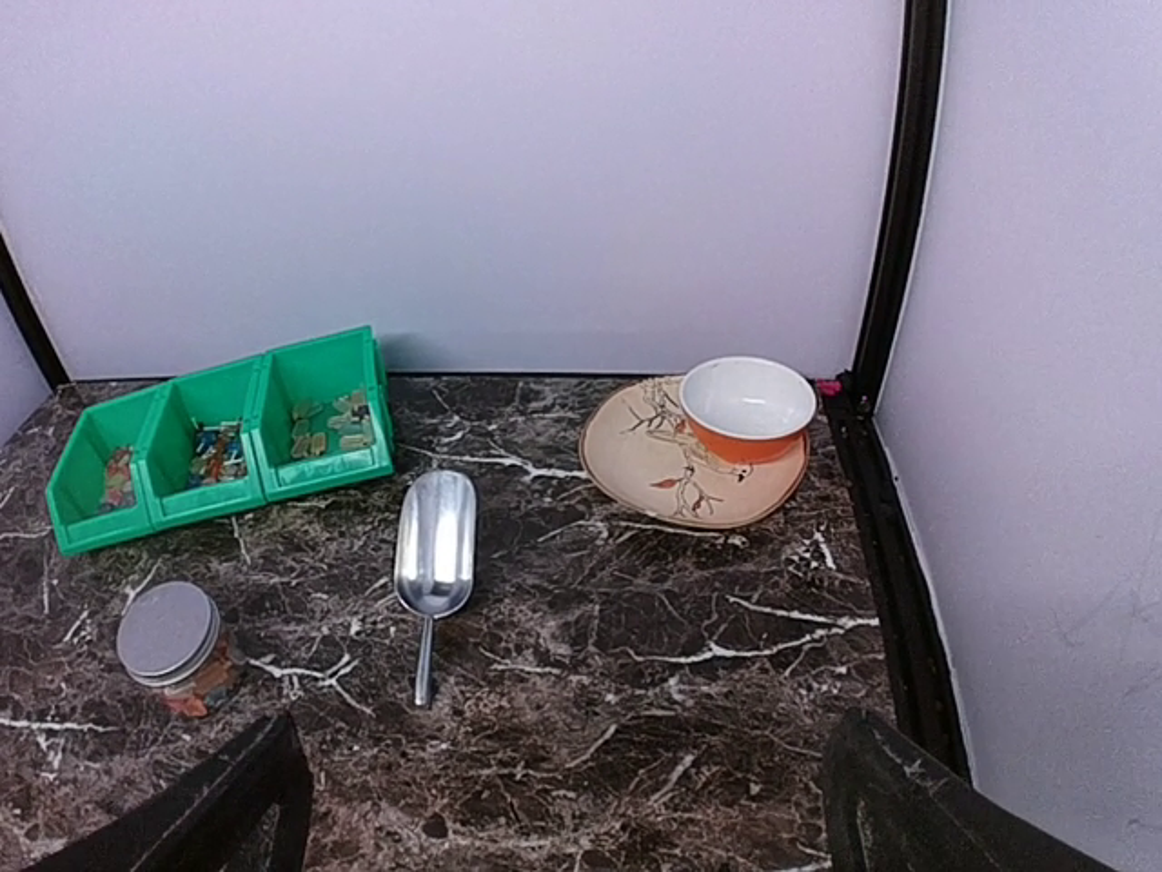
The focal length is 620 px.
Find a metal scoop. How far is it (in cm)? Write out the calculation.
Location: (438, 516)
Edges: (395, 587), (470, 590)
Span in pixels = √((470 − 395)² + (590 − 587)²) = 75 px
Physical span ≈ 5.4 cm
Depth = focal length × physical span / span in pixels = 620 × 5.4 / 75 = 44.6 cm
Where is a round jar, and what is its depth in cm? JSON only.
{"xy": [175, 645], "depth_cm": 35.2}
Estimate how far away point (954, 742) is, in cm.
35.2
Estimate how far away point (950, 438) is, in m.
0.452
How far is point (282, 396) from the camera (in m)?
0.608
